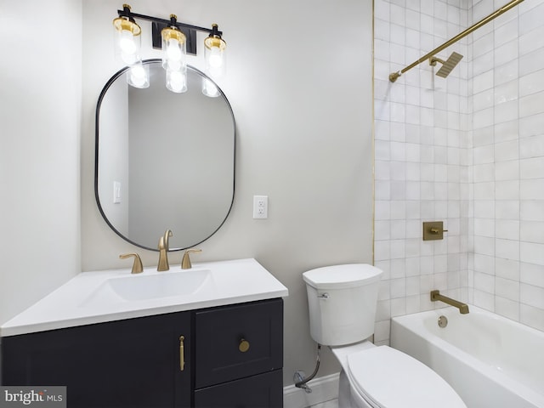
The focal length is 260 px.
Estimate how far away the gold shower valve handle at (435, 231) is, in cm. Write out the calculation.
Endpoints: (422, 231), (447, 231)
Physical size ≈ 16.8 cm
Size in pixels = 447 - 422 = 25 px
Depth = focal length · physical size / size in pixels = 260 · 16.8 / 25 = 174.7 cm
